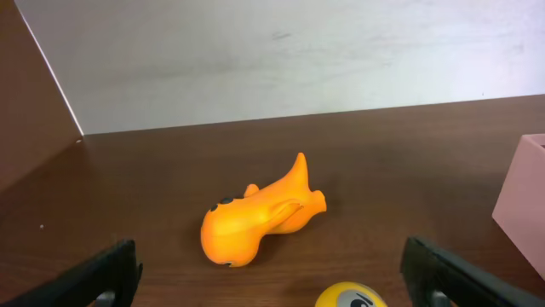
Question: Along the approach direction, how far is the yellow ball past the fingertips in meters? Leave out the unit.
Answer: 0.060

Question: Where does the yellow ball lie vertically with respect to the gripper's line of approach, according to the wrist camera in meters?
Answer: down by 0.103

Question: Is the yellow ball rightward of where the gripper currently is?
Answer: Yes.

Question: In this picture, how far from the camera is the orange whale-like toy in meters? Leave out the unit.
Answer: 0.283

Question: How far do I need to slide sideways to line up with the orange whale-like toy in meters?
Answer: right by 0.002

